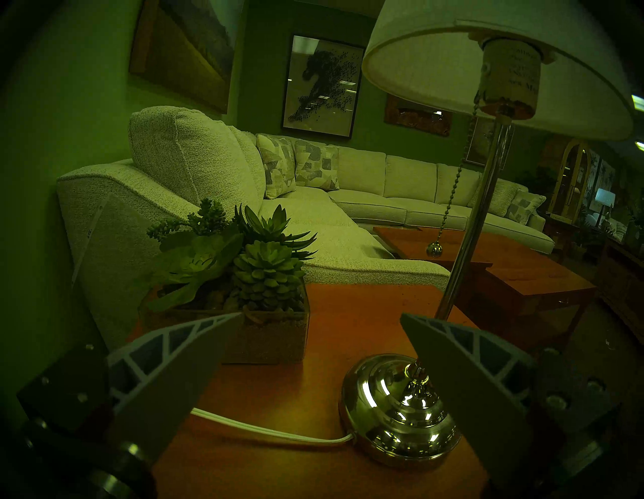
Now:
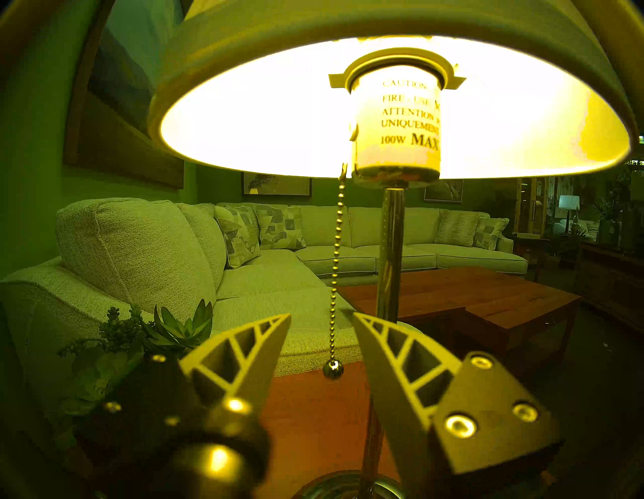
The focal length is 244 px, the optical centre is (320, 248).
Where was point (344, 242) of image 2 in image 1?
[377, 190]
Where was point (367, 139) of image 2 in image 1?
[497, 77]
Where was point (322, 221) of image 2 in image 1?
[359, 165]
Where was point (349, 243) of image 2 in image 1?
[382, 192]
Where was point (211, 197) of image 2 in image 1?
[249, 126]
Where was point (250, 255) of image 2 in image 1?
[286, 188]
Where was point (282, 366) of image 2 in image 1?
[330, 277]
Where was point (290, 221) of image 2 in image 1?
[327, 160]
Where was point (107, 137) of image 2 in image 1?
[170, 52]
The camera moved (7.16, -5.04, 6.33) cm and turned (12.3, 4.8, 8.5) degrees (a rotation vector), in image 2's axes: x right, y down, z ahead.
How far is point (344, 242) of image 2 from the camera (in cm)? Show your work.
In image 1: (377, 190)
Lens distortion: small
Without the rotation = (377, 190) rotated by (-12.3, -4.8, -8.5) degrees = (349, 238)
Parallax in x = 349 - 344 = 5 px, too small to triangulate
Depth ≈ 255.8 cm
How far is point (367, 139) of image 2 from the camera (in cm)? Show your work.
In image 1: (497, 77)
Lens distortion: too large to triangulate
Depth ≈ 10.9 cm
